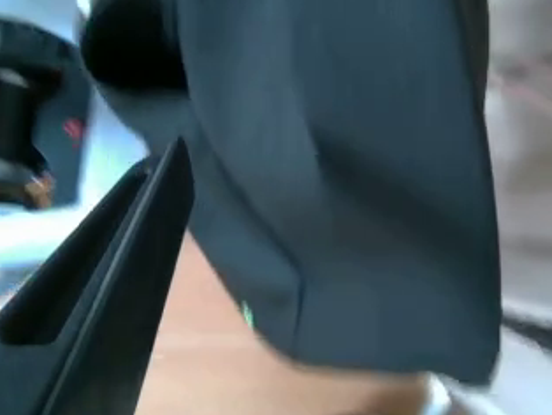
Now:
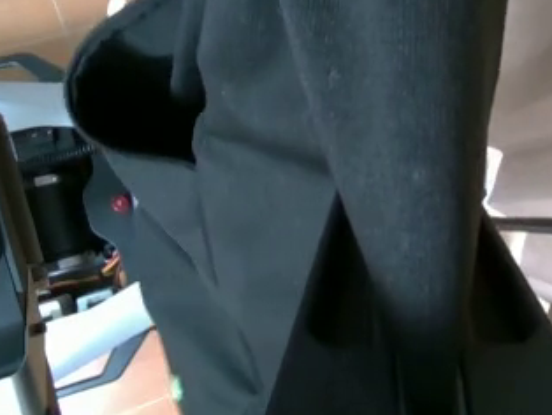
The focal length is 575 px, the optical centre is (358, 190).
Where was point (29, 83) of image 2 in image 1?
out of view
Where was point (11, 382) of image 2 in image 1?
out of view
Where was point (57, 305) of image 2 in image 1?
out of view
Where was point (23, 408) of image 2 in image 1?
out of view
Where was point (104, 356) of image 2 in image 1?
out of view
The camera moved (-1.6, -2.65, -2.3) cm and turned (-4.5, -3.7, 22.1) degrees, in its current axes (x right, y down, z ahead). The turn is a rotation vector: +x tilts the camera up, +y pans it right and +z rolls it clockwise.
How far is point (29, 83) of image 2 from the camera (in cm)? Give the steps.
In image 1: out of view, so can't triangulate
Depth by eye ≈ 99.8 cm
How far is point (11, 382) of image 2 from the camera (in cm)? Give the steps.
In image 1: out of view, so can't triangulate
Depth by eye ≈ 40.5 cm
